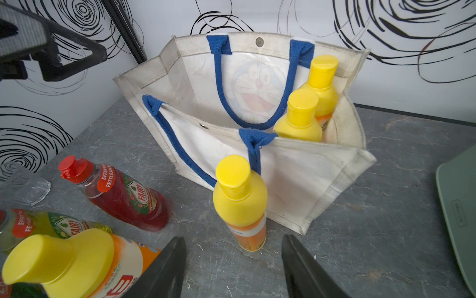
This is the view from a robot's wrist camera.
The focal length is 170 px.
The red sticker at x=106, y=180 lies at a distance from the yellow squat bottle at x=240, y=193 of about 8.6 in.
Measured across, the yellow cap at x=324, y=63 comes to 1.0 in.
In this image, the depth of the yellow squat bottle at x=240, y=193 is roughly 5.2 in.
